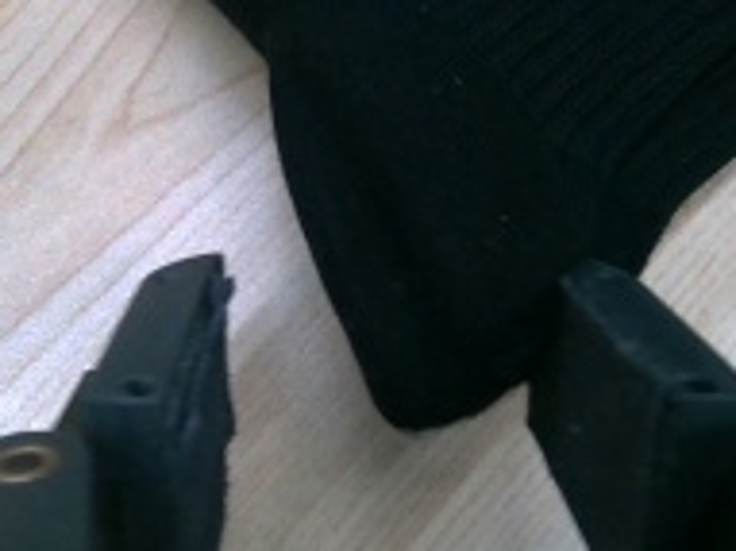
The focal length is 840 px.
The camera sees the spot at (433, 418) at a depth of 10 cm.
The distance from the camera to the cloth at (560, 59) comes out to 11 cm.
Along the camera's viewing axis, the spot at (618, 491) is 8 cm out.
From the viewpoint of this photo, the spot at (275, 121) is 11 cm away.
